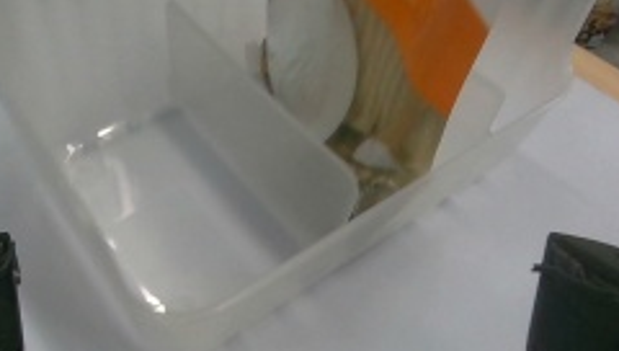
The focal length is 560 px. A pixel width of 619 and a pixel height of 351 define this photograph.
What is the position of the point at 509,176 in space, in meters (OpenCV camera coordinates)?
(0.099, 0.002, 0.302)

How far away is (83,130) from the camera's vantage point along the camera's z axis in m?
0.265

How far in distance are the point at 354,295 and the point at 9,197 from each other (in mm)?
165

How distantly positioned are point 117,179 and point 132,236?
3.4 cm

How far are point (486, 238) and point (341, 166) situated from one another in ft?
0.345

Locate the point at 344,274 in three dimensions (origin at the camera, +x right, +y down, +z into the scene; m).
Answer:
(0.015, 0.044, 0.249)

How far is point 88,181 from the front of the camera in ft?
0.846

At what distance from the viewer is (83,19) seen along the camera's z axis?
0.757ft

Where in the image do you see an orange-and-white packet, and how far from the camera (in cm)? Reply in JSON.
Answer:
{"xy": [383, 24], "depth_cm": 20.4}

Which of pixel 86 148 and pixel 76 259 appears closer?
pixel 76 259

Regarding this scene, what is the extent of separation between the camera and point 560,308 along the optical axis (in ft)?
0.285

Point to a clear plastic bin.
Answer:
(197, 192)

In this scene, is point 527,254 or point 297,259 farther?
point 527,254

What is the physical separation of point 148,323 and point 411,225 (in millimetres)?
139

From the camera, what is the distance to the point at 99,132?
0.272 m

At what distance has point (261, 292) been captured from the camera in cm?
19.2

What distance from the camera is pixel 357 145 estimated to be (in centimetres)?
23.2

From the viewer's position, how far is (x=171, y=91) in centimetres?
28.9

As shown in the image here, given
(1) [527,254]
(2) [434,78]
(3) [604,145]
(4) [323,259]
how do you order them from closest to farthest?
1. (2) [434,78]
2. (4) [323,259]
3. (1) [527,254]
4. (3) [604,145]
